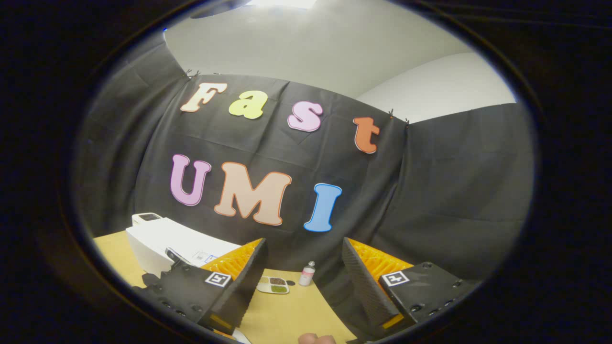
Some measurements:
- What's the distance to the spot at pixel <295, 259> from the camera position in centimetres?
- The camera depth at the spot at pixel <295, 259> is 77.0 cm.
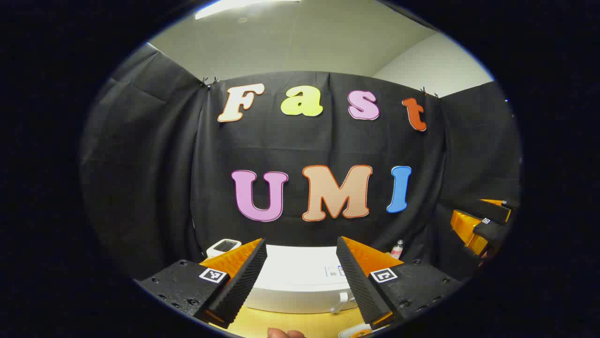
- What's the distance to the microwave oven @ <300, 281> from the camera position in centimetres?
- The camera depth at the microwave oven @ <300, 281> is 30.3 cm.
